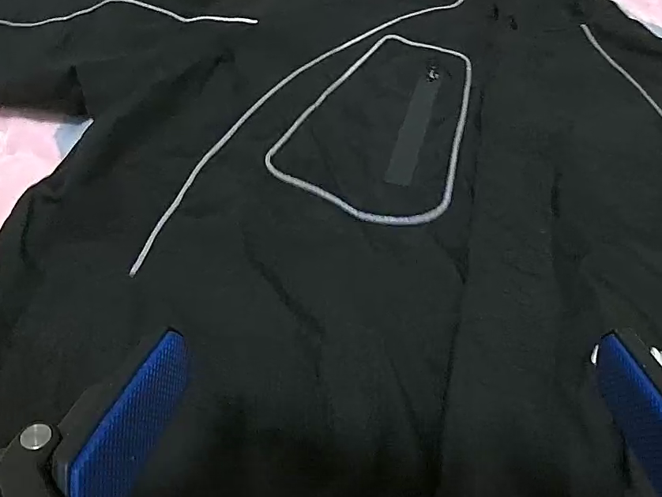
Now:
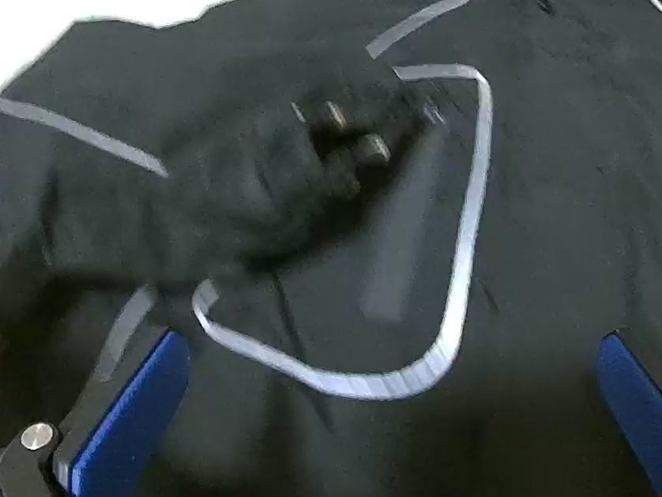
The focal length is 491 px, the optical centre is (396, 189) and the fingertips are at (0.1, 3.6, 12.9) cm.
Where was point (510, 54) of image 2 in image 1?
[485, 49]
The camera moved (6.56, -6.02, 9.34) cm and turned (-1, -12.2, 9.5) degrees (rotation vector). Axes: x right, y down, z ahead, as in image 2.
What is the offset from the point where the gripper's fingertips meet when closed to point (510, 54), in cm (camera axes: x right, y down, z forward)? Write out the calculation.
Match in image 1: (485, 49)
Lens distortion: small
Corrected for the turn = (485, 49) rotated by (1, 12.2, -9.5) degrees = (572, 8)
Parallax in x = 572 - 510 = 62 px
Pixels from centre = 572 - 396 = 176 px
Depth = (focal length · move right - pixels from centre · move ahead) / parallax = (491 · 6.56 - 176 · 9.34) / 62 = (3220.96 - 1643.84) / 62 = 1577.12 / 62 = 25.4 cm
Right of the camera ≈ 6.2 cm
Down from the camera ≈ -7.4 cm
From the fingertips = (right, down, depth) - fingertips = (6.2, -7.4, 25.4) - (0.1, 3.6, 12.9) = (6.1, -11.0, 12.5) cm
Between the fingers? no
